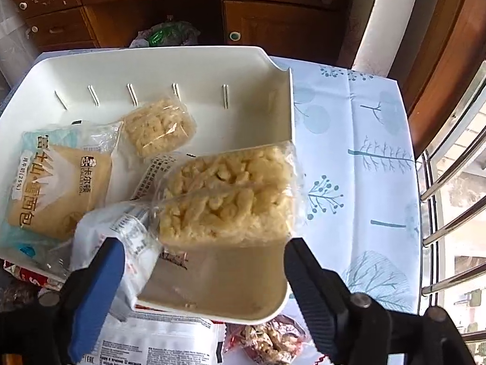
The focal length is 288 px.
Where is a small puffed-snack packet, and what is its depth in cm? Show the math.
Location: (159, 124)
Edges: (131, 144), (187, 110)
Size in pixels = sqrt((187 - 131)^2 + (144 - 110)^2) = 66 px
Real size: about 7.0 cm
Depth = focal length * real size / size in pixels = 288 * 7.0 / 66 = 30.5 cm
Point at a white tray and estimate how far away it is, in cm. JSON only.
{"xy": [156, 68], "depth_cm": 30.3}
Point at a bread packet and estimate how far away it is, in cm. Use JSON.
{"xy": [57, 191], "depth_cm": 25.8}
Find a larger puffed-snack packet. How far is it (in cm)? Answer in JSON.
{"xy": [232, 200], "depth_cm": 17.7}
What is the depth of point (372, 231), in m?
0.240
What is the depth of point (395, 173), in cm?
26.7
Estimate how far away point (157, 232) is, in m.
0.201
